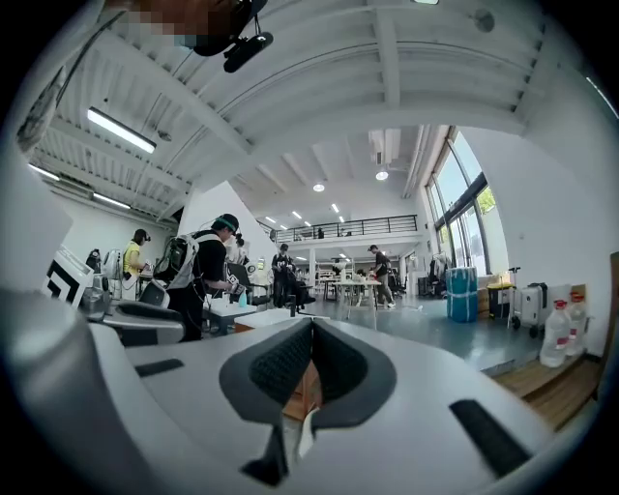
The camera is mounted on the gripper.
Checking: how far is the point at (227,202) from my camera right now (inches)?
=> about 155.4 in
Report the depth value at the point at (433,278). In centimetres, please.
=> about 432.6 cm
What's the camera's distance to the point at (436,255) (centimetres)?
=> about 412.9 cm
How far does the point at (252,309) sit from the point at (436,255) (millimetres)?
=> about 5605 mm
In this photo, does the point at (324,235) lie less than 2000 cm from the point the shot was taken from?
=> yes
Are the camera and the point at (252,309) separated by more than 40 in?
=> yes
